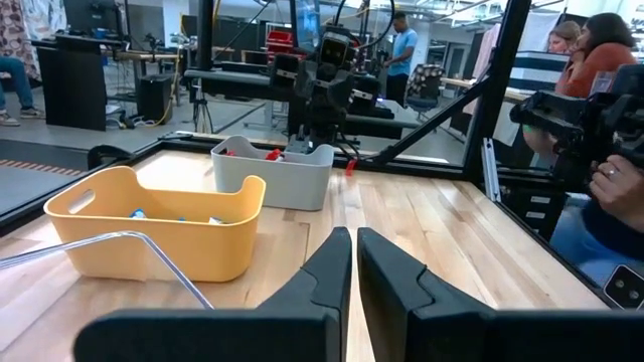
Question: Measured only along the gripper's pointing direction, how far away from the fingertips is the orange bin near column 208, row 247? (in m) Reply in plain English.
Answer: Ignoring sideways offset, the orange bin near column 208, row 247 is ahead of the fingertips along the gripper's axis by 0.181 m.

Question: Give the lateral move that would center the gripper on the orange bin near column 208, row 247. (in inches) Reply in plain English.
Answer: The left-right offset of the orange bin near column 208, row 247 with respect to the end effector is 4.9 in left.

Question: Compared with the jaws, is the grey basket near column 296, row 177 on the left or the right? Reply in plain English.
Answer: Compared with the jaws, the grey basket near column 296, row 177 is off to the left.

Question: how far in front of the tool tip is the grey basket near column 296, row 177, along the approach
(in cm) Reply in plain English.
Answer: Moving straight along its axis, the tool tip reaches the level of the grey basket near column 296, row 177 after 38.3 cm.

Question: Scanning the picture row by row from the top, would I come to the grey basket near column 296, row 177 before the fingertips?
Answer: Yes.

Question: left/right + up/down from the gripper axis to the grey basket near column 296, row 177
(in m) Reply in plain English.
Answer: In the gripper frame, pointing the fingers straight at the grey basket near column 296, row 177 calls for a shift of 0.056 m left and 0.108 m down.

